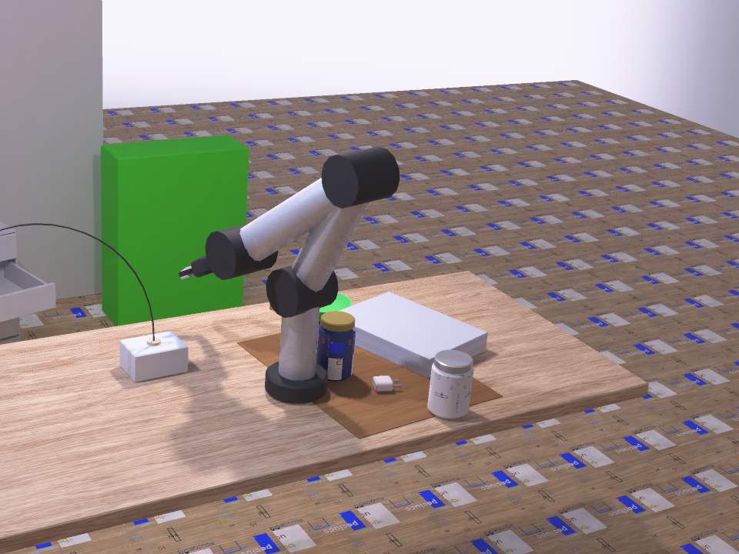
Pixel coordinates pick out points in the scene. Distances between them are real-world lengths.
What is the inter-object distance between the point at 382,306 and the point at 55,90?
1959mm

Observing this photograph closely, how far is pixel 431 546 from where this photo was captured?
2950 millimetres

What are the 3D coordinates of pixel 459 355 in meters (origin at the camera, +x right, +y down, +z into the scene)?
(0.154, 0.136, 2.022)

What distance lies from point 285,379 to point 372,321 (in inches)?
11.81

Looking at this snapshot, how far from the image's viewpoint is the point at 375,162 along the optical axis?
5.948 feet

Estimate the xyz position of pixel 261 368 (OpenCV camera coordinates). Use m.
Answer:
(-0.198, 0.168, 2.147)

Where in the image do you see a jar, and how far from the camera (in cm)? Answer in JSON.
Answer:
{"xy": [450, 384], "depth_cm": 199.2}

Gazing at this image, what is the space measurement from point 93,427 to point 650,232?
384.5 centimetres

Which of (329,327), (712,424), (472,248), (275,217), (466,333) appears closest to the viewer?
(275,217)

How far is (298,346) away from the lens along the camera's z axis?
6.601 feet

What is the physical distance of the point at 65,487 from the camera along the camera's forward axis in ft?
5.719

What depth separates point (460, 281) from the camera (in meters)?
2.616

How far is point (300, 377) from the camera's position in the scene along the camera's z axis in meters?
2.035

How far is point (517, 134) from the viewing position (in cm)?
673.2

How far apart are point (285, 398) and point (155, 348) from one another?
0.252 meters

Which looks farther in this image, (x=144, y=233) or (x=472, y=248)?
(x=472, y=248)

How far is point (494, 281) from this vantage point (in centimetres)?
462.7

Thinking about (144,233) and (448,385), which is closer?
(448,385)

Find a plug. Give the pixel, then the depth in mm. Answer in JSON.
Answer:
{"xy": [384, 383], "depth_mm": 2091}
